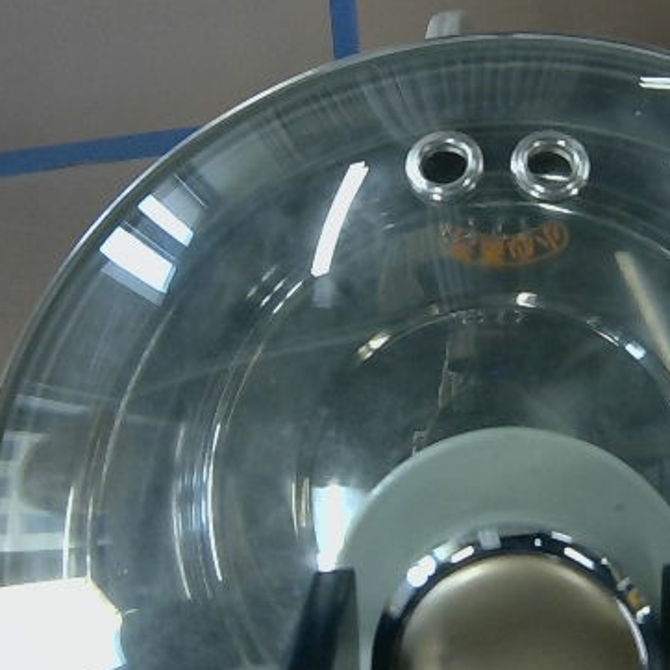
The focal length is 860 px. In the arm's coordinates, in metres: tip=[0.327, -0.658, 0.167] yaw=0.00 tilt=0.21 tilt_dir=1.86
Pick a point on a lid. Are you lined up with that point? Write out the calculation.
Lid: pixel (556, 184)
Going straight down, the gripper lands at: (507, 610)
Error right in the image ≈ 0.014 m
Error up in the image ≈ 0.090 m
Image right, in the arm's axes = (cos(yaw), sin(yaw)) = (cos(0.00), sin(0.00)) = (1.000, 0.000)
Image up, in the arm's axes = (-sin(yaw), cos(yaw)) = (0.000, 1.000)
Move = error right × image right + error up × image up = 0.014 × (1.000, 0.000) + 0.090 × (0.000, 1.000) = (0.014, 0.090) m
Target = tip + move = (0.327, -0.658) + (0.014, 0.090) = (0.341, -0.568) m
Distance to move = √(0.014² + 0.090²) = 0.091 m
Lined up (within 0.02 m)? 0.091 ≥ 0.02, so no
